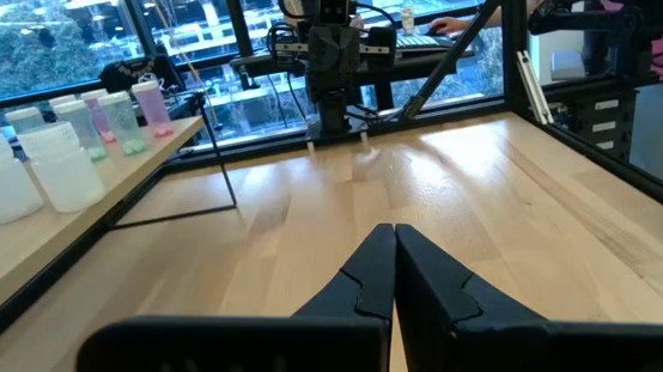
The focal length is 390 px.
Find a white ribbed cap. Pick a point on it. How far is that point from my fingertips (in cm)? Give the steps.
Where the fingertips would meet: at (394, 243), depth ~ 11.0 cm
White ribbed cap: at (48, 140), depth ~ 26.3 cm
Forward = object depth - fingertip depth = 26.3 - 11.0 = 15.3 cm
Right of the fingertips ~ -22.3 cm
Down from the fingertips ~ -4.4 cm
Distance = sqrt(forward**2 + right**2 + down**2) = sqrt(15.3**2 + (-22.3)**2 + (-4.4)**2) = 27.4 cm
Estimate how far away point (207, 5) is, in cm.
322.1
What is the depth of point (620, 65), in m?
0.819
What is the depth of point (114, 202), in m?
0.312
